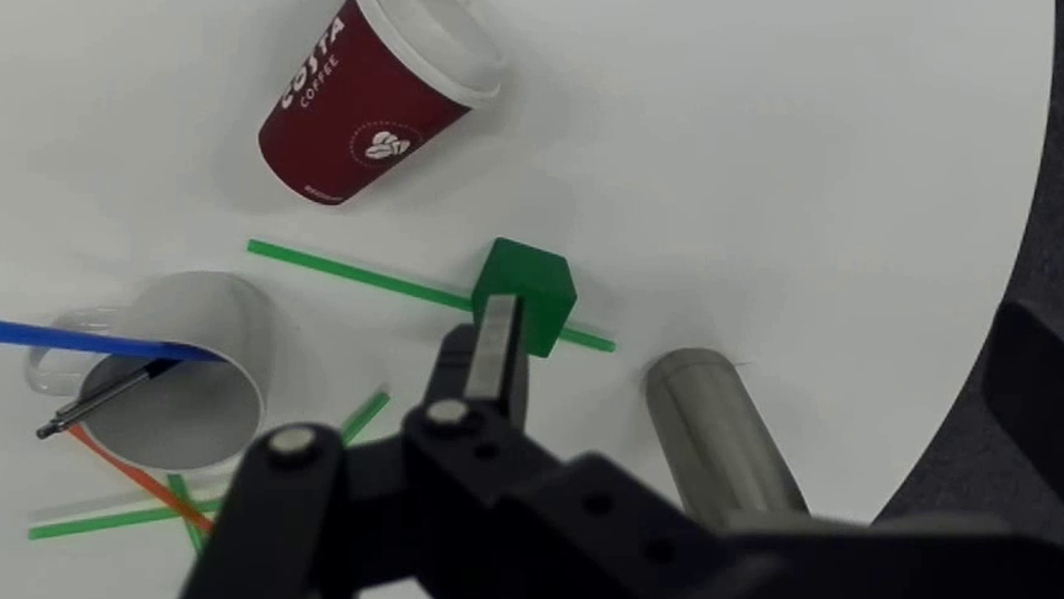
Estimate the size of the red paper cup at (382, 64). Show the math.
Actual size ~ 13.1 cm
Opposite edges: (260, 147), (471, 5)
Size in pixels = sqrt((471 - 260)**2 + (147 - 5)**2) = 254 px
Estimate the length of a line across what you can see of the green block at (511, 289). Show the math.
Actual size ~ 6.1 cm
Opposite edges: (479, 275), (568, 315)
Size in pixels = sqrt((568 - 479)**2 + (315 - 275)**2) = 98 px
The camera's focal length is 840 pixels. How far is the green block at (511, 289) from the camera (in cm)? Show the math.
Distance = focal length * actual size / size in pixels = 840 * 6.1 / 98 = 52.3 cm
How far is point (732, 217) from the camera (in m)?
0.565
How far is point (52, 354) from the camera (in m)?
0.456
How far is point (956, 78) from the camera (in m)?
0.542
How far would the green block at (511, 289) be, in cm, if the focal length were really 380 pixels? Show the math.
Distance = focal length * actual size / size in pixels = 380 * 6.1 / 98 = 23.7 cm
